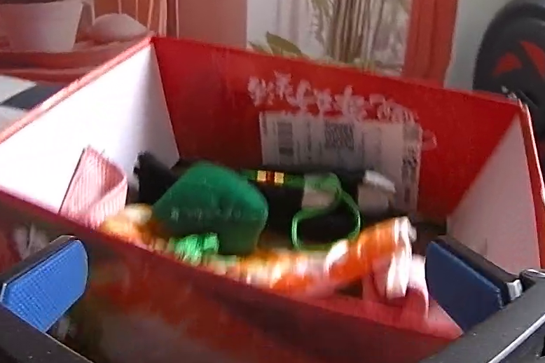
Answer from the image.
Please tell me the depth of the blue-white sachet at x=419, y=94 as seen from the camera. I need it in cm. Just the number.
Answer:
can't see any blue-white sachet
